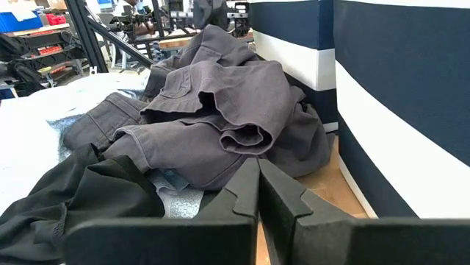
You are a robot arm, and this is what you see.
(1) Relative to the line the gripper points along, is the cloth at pixel [225, 109] at most 10 millimeters off?
Options: No | Yes
Solution: No
(2) which direction does the cloth at pixel [225, 109] need to be dragged to reach the black garment at pixel [92, 188], right or left?
Options: right | left
Solution: left
(3) The gripper should line up with the black garment at pixel [92, 188]. Does that mean moving down or up in the image?
Options: up | down
Solution: down
(4) Is 76 millimeters forward too short, in the sense that the gripper's fingertips would stop short of the cloth at pixel [225, 109]?
Options: Yes | No
Solution: Yes
